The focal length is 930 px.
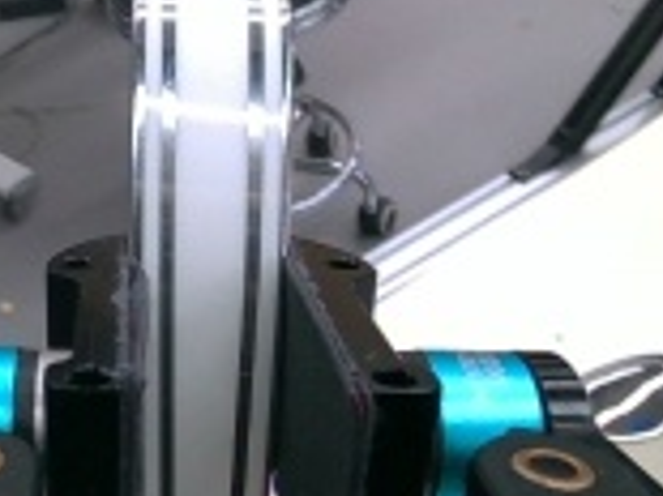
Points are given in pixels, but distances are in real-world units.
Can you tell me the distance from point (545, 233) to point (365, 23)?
1412mm

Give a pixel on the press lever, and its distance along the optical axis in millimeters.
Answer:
[203, 318], 87 millimeters

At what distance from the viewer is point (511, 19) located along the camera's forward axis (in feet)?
6.104

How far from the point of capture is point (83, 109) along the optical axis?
5.699 feet

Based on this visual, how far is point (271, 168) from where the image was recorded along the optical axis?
0.090 meters

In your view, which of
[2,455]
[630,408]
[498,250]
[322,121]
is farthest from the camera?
[322,121]

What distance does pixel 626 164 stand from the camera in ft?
1.922

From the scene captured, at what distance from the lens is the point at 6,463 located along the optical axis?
0.064m

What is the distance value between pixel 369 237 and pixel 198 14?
1297 millimetres

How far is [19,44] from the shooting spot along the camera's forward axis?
193.4cm

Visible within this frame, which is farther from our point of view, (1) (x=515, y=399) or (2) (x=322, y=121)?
(2) (x=322, y=121)

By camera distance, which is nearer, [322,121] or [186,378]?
[186,378]

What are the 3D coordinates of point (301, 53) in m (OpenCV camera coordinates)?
(-0.065, -0.371, 1.818)

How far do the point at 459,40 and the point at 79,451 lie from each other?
1.811 meters

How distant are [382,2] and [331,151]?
0.578 m

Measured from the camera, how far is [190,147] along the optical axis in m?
0.088

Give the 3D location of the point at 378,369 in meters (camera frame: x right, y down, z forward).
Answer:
(0.003, 0.010, 0.079)

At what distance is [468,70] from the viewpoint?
174.7cm
